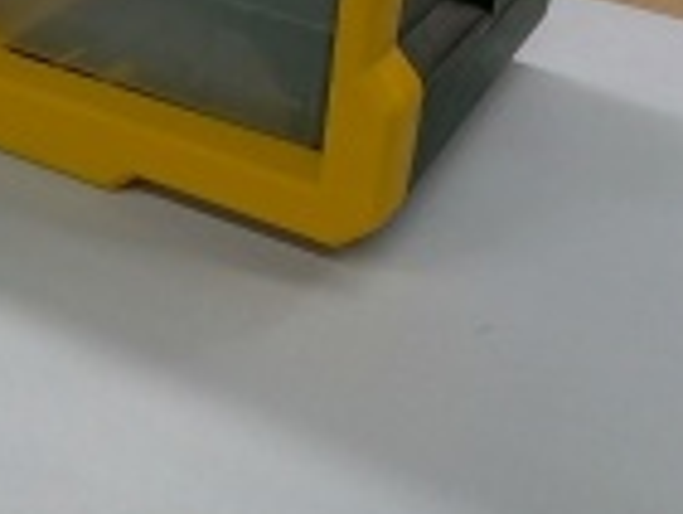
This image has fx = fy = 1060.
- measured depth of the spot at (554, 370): 24.7 cm
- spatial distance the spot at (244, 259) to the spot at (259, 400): 5.0 cm
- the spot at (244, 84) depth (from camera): 26.7 cm
